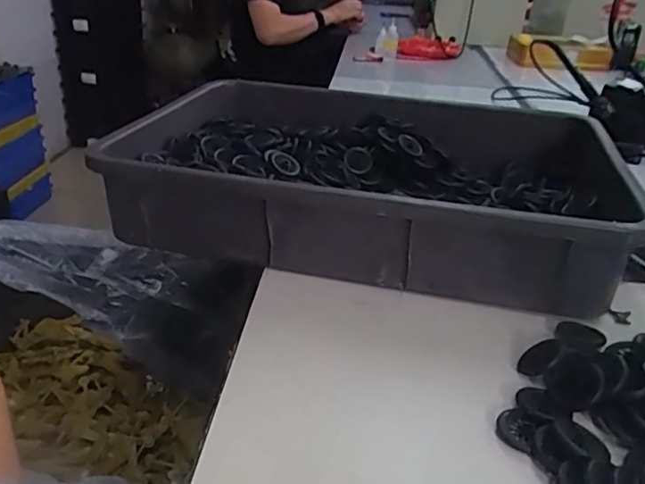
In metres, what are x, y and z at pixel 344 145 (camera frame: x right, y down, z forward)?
(0.028, -0.122, 0.742)

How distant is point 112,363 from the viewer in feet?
2.801

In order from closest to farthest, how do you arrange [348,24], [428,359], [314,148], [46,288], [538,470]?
[538,470] → [428,359] → [314,148] → [46,288] → [348,24]

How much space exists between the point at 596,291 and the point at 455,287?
11.3 centimetres

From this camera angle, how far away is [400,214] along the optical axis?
0.482 m

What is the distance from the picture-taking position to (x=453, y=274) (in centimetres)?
51.5

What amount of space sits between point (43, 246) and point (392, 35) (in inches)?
44.63

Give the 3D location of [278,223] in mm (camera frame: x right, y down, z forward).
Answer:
(-39, -16, 524)

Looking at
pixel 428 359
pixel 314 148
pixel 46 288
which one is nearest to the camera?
pixel 428 359

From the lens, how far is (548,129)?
28.12 inches

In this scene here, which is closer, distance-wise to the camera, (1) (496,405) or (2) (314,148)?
(1) (496,405)

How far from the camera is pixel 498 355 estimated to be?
0.462m

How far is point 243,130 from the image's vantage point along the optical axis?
2.443 ft

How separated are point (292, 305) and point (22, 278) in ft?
1.394

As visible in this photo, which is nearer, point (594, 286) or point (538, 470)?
point (538, 470)

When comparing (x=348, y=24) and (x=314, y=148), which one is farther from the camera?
(x=348, y=24)

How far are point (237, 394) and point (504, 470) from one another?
185 mm

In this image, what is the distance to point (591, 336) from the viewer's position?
0.486m

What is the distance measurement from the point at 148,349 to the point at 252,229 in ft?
1.303

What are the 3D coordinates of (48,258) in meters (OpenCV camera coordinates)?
(-0.362, 0.022, 0.767)

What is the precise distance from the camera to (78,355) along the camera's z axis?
2.774ft

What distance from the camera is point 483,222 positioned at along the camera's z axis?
47.0cm

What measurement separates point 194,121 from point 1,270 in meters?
0.308
